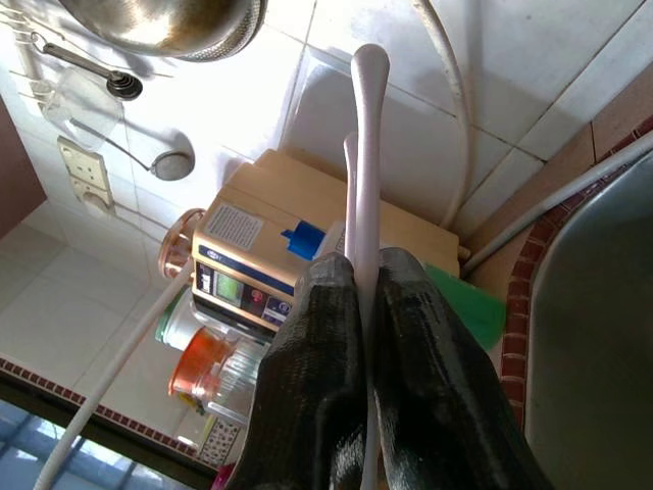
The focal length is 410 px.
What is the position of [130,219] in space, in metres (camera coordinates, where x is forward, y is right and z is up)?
(0.789, -0.385, 0.037)

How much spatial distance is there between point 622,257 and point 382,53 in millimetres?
328

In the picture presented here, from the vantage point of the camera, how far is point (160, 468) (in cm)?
82.8

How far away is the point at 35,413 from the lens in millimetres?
860

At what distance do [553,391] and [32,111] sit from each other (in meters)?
0.788

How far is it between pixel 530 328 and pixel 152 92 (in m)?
0.516

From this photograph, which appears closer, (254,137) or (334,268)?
(334,268)

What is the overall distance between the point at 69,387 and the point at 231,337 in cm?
63.3

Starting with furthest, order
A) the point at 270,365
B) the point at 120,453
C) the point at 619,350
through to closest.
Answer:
the point at 120,453
the point at 619,350
the point at 270,365

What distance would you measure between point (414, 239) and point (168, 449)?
2.347 ft

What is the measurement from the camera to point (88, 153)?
66.5 cm

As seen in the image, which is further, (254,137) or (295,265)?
(254,137)

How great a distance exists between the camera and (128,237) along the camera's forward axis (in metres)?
0.843

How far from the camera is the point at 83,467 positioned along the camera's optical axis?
0.959 metres

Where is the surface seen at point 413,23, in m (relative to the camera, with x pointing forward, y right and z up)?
(0.358, 0.076, 0.190)

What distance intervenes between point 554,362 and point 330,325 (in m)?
0.318

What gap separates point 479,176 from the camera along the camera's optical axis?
0.446m

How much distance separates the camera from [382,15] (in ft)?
1.192

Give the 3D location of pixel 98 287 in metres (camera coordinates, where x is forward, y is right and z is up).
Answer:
(0.942, -0.534, -0.113)

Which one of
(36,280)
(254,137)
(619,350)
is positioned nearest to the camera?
(619,350)

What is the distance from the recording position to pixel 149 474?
3.178 feet

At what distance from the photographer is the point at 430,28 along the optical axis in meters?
0.320

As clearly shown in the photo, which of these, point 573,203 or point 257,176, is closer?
point 573,203
